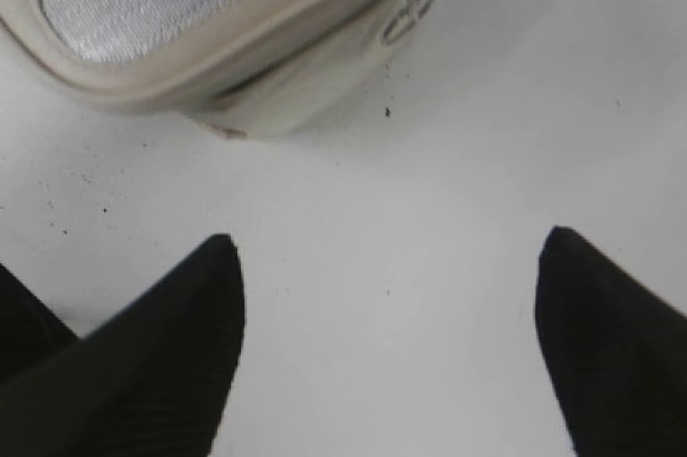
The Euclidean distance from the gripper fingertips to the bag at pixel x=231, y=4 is 12.2 centimetres.
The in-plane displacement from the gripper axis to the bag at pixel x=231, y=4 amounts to 5.1 centimetres left and 3.6 centimetres up.
